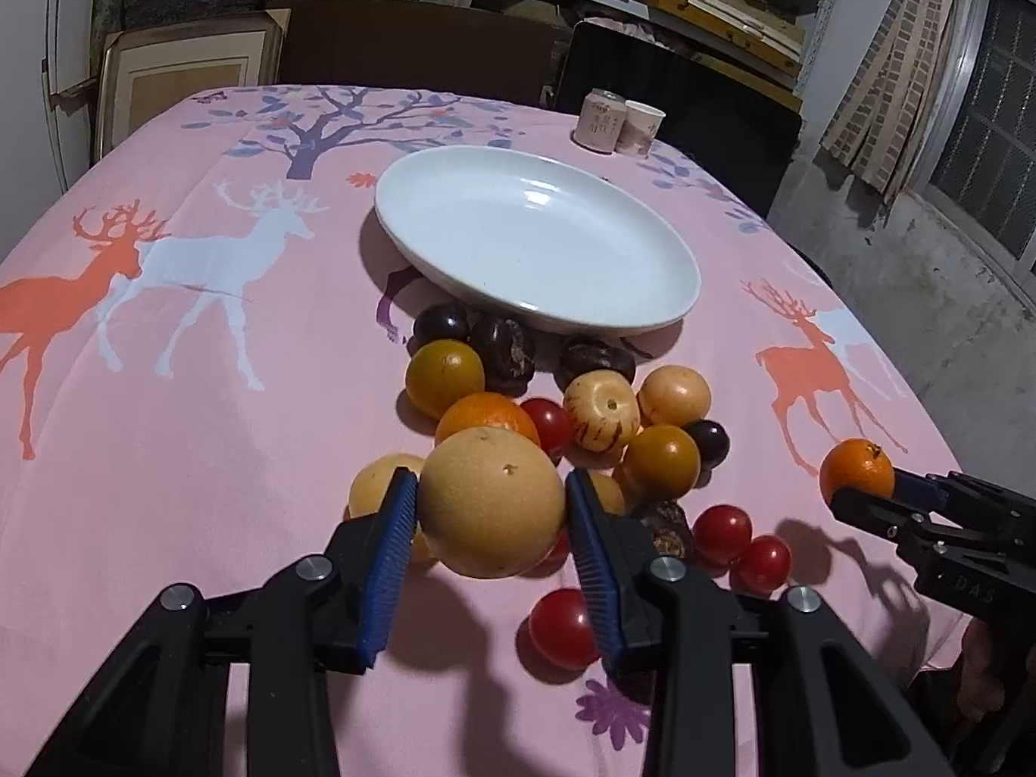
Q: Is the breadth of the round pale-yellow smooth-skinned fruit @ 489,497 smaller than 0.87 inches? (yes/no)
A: No
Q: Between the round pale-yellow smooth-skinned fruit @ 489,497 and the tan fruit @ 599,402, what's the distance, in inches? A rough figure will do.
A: 5 inches
